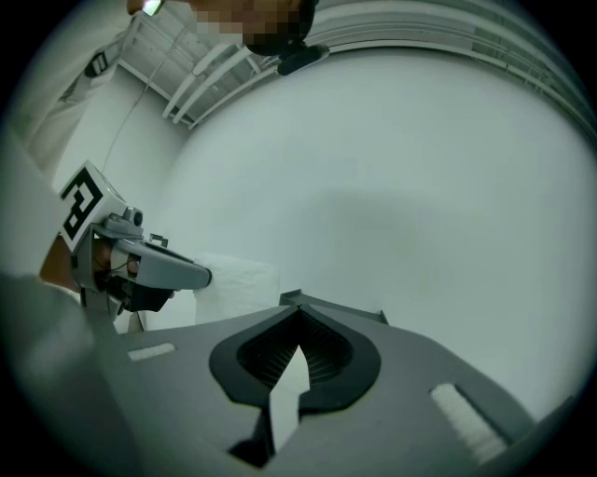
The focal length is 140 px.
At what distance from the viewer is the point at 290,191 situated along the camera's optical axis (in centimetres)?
37.5

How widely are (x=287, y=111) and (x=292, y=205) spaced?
1.662ft

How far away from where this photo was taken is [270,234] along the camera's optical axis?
0.368 metres

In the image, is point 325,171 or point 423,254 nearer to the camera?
point 423,254

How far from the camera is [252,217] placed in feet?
1.356

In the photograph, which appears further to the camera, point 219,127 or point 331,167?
point 219,127

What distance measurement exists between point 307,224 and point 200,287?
24.9 centimetres

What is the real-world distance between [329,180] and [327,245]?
0.539ft

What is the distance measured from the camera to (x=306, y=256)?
12.29 inches

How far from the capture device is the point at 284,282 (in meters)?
0.319

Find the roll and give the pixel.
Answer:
[238, 290]

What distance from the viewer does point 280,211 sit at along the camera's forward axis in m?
0.372

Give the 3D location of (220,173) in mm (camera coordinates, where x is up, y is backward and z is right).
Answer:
(301, -589, -378)

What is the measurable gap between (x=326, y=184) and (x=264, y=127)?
1.596ft

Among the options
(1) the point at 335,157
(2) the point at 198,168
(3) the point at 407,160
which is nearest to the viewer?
(3) the point at 407,160

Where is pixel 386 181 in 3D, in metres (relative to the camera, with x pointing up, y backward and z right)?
(0.124, -0.274, 0.193)

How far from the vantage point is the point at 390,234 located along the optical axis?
25.0 cm

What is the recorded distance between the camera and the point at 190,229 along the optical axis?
595 mm
